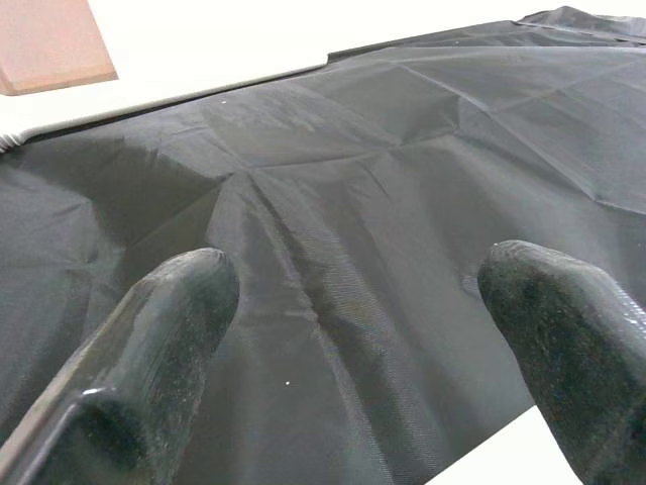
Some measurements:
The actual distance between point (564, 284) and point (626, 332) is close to 0.5 inches.
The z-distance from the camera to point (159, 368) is 2.6 inches.
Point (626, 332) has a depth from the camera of 2.4 inches.
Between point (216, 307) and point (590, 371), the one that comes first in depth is point (590, 371).
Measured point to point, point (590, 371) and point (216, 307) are 2.7 inches apart.
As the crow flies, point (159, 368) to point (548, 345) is 2.7 inches.
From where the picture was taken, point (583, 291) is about 2.7 inches away.
